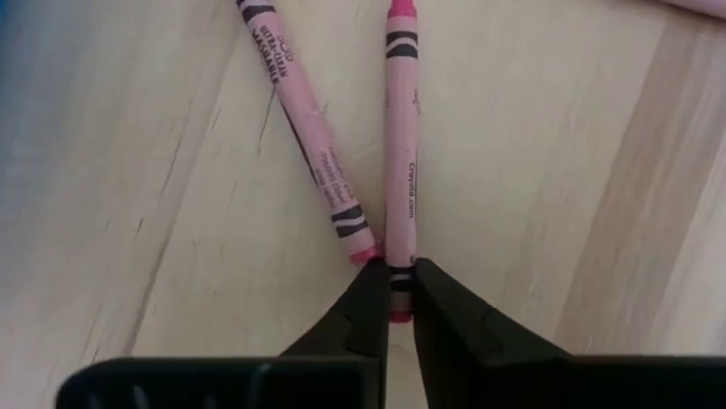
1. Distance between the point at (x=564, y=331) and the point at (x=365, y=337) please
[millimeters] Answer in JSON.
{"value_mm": 76}
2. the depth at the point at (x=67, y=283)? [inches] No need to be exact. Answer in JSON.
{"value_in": 4}
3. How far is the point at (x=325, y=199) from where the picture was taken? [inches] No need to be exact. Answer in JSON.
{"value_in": 4}
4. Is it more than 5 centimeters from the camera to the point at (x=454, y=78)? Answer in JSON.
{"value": true}
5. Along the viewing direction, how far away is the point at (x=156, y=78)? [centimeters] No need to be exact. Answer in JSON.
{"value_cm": 10}
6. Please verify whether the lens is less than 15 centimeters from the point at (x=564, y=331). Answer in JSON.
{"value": true}
